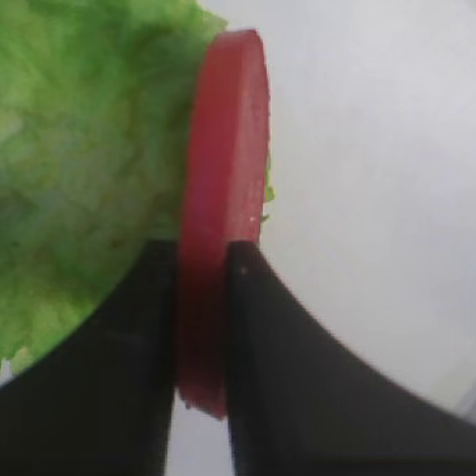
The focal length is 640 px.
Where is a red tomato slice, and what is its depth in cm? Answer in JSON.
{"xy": [224, 179], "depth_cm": 10.6}
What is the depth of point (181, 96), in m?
0.174
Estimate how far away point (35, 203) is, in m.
0.176
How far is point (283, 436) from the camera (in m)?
0.057
